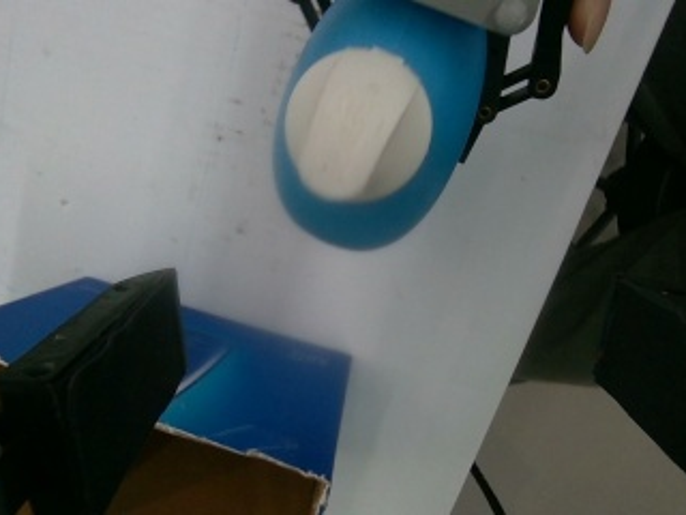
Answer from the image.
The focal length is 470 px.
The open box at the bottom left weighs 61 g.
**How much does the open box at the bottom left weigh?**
61 g

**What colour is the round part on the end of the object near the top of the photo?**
The round part is white.

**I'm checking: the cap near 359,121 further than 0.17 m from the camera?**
No

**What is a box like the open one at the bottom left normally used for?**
It is normally used for holding or packing things.

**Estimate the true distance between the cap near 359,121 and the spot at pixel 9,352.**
I'd say 0.270 m.

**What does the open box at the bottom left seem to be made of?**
Cardboard

